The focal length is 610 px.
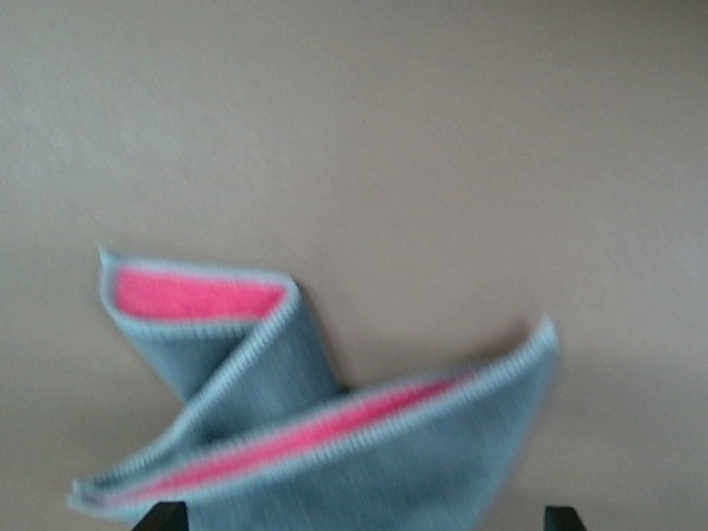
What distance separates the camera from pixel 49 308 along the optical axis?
0.27m

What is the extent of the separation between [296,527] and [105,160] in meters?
0.17

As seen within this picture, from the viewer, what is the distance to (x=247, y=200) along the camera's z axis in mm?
271

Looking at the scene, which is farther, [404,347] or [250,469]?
[404,347]

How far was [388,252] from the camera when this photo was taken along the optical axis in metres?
0.27

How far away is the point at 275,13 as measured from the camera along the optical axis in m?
0.27

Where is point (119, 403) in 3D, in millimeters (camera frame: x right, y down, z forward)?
(-103, 61, 274)

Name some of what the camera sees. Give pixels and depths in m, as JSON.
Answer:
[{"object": "towel", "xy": [330, 452], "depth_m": 0.241}]

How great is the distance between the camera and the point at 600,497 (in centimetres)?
26.4

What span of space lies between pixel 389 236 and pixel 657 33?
150mm

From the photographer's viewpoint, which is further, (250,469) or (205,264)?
(205,264)

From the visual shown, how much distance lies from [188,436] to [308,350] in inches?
2.41

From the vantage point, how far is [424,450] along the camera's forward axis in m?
0.25

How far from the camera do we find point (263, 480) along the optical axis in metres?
0.24

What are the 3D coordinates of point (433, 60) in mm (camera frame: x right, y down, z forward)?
(35, -90, 267)

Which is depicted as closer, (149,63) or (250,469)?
(250,469)

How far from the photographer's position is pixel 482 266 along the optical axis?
0.27m

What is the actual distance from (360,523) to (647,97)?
223mm
